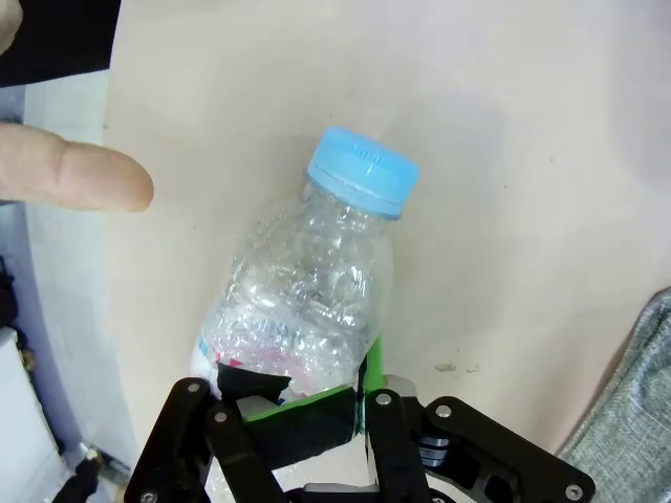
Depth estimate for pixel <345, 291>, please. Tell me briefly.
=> Maybe 12 centimeters.
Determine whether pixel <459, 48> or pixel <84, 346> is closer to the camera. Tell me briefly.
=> That would be pixel <459, 48>.
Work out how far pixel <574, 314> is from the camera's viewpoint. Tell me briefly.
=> 15 centimeters.
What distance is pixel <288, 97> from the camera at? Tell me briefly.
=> 13 centimeters.
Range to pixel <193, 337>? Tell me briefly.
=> It's about 17 centimeters away.
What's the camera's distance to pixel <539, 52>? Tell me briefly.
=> Looks like 11 centimeters.
